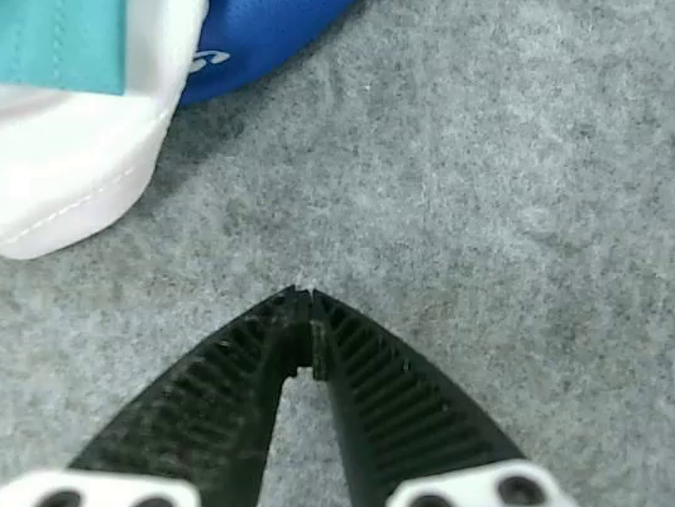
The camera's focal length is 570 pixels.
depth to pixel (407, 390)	97 mm
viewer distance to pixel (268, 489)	138 mm
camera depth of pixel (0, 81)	101 mm
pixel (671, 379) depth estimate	141 mm
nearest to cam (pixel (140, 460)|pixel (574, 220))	Pixel (140, 460)
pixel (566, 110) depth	141 mm
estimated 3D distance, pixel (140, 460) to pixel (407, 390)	42 mm
